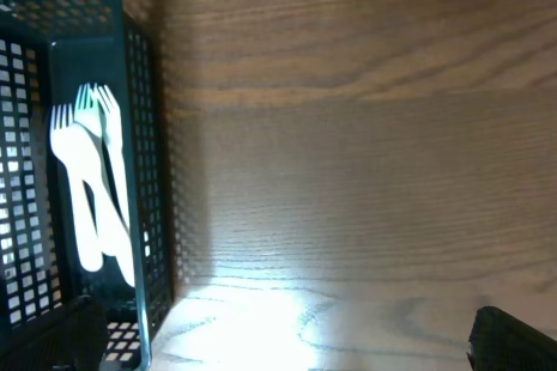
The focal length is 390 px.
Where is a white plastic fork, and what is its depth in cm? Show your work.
Position in the image: (88, 244)
Opposite edges: (57, 107), (90, 270)
Size in the image = √((90 − 57)² + (270 − 107)²) = 166 px
Physical size ≈ 15.5 cm
Distance from the camera = focal length × physical size ÷ size in the image = 390 × 15.5 ÷ 166 = 36.4 cm
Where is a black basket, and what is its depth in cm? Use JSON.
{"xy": [47, 37], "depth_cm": 34.0}
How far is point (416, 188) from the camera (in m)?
0.342
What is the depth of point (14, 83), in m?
0.318
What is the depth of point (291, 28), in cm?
33.7
